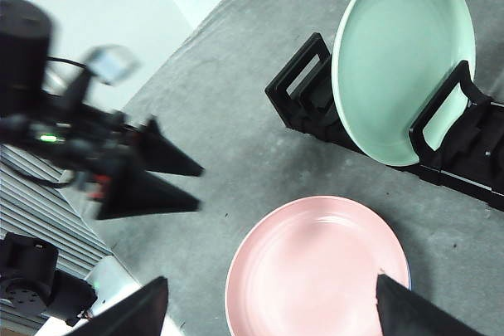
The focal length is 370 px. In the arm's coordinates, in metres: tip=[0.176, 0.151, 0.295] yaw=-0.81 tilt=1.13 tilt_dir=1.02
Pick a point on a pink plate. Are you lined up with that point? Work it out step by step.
Pink plate: at (315, 286)
Spot straight below the gripper: below the image
Gap right in the image ≈ -0.081 m
Gap up in the image ≈ 0.131 m
Image right, in the arm's axes = (cos(yaw), sin(yaw)) = (cos(-0.81), sin(-0.81)) = (0.689, -0.724)
Image up, in the arm's axes = (-sin(yaw), cos(yaw)) = (0.724, 0.689)
Move = gap right · image right + gap up · image up = -0.081 · (0.689, -0.724) + 0.131 · (0.724, 0.689) = (0.039, 0.149) m
Target = tip + move = (0.176, 0.151) + (0.039, 0.149) = (0.215, 0.300) m
Length of the move = √(0.039² + 0.149²) = 0.154 m
Lined up (within 0.02 m)? 0.154 ≥ 0.02, so no
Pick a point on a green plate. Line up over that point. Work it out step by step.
Green plate: at (399, 75)
Spot straight below the gripper: below the image
Gap right in the image ≈ 0.068 m
Gap up in the image ≈ 0.303 m
Image right, in the arm's axes = (cos(yaw), sin(yaw)) = (cos(-0.81), sin(-0.81)) = (0.689, -0.724)
Image up, in the arm's axes = (-sin(yaw), cos(yaw)) = (0.724, 0.689)
Move = gap right · image right + gap up · image up = 0.068 · (0.689, -0.724) + 0.303 · (0.724, 0.689) = (0.266, 0.160) m
Target = tip + move = (0.176, 0.151) + (0.266, 0.160) = (0.442, 0.311) m
Length of the move = √(0.266² + 0.160²) = 0.310 m
Lined up already (within 0.02 m)? 0.310 ≥ 0.02, so no
